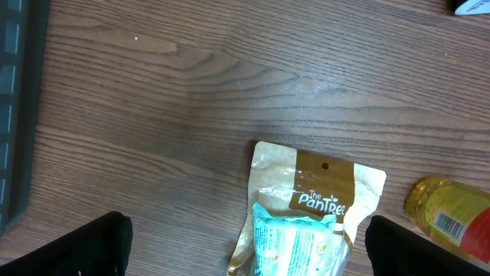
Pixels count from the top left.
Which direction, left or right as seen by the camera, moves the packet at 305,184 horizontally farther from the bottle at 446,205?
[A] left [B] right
[A]
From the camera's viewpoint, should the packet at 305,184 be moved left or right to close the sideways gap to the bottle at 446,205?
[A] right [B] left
[A]
